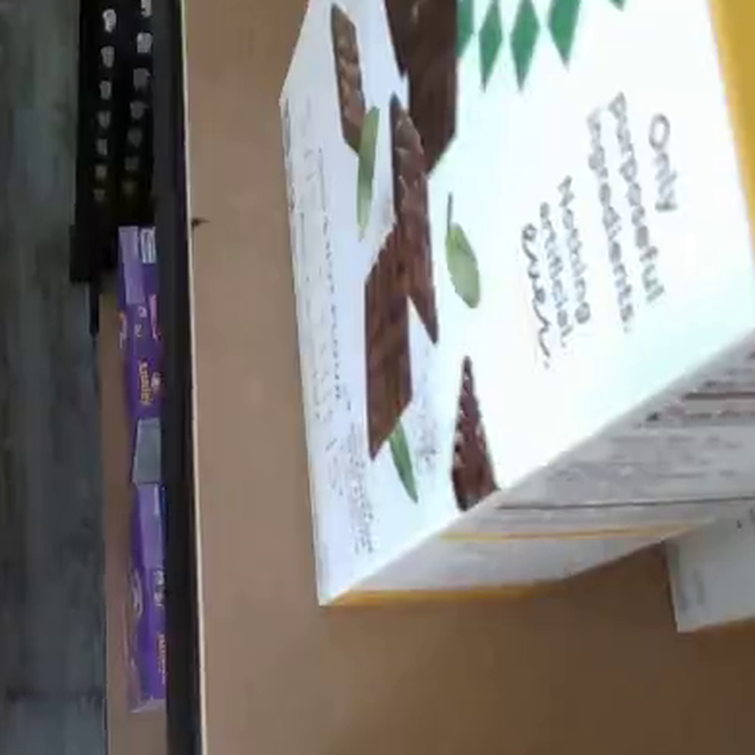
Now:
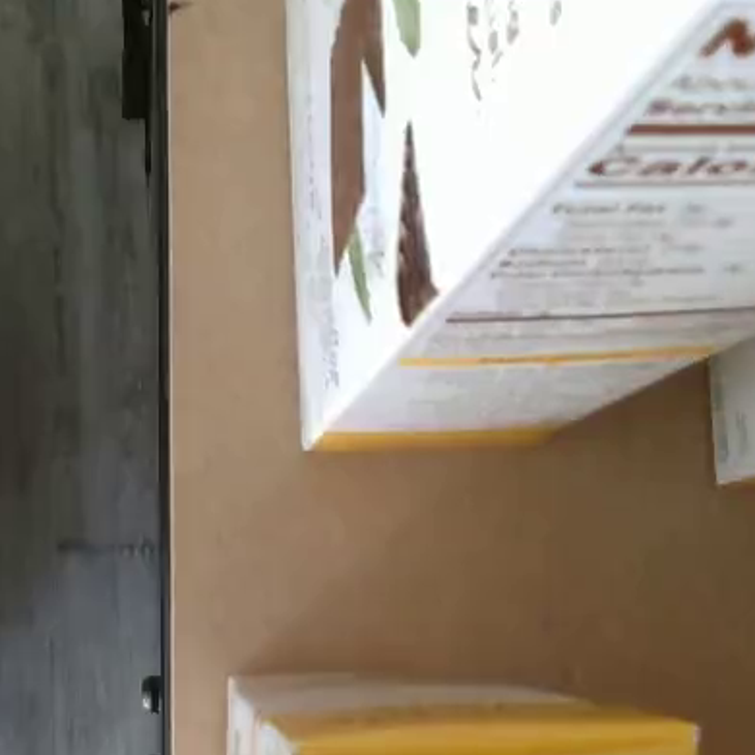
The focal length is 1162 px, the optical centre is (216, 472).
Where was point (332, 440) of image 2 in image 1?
[352, 597]
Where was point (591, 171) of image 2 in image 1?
[647, 418]
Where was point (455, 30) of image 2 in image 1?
[520, 299]
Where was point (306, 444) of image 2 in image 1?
[323, 599]
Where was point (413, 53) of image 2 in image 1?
[471, 305]
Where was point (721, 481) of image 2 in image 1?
[683, 627]
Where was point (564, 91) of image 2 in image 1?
[633, 366]
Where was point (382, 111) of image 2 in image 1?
[433, 340]
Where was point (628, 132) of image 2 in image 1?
[683, 398]
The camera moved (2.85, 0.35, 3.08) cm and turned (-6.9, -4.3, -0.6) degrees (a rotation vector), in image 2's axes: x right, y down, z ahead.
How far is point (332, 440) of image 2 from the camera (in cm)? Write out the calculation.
In image 1: (352, 597)
Lens distortion: small
With the camera's turn undone = (352, 597) rotated by (6.9, 4.3, 0.6) degrees = (440, 459)
Parallax in x = 440 - 332 = 108 px
Pixels from centre = 440 - 216 = 224 px
Depth = (focal length * move right - pixels from centre * move ahead) / parallax = (1162 * 2.85 - 224 * 3.08) / 108 = (3311.7 - 689.92) / 108 = 2621.78 / 108 = 24.3 cm
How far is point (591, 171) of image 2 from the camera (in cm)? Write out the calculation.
In image 1: (647, 418)
Lens distortion: small
With the camera's turn undone = (647, 418) rotated by (6.9, 4.3, 0.6) degrees = (757, 277)
Parallax in x = 757 - 591 = 166 px
Pixels from centre = 757 - 216 = 541 px
Depth = (focal length * move right - pixels from centre * move ahead) / parallax = (1162 * 2.85 - 541 * 3.08) / 166 = (3311.7 - 1666.28) / 166 = 1645.42 / 166 = 9.9 cm
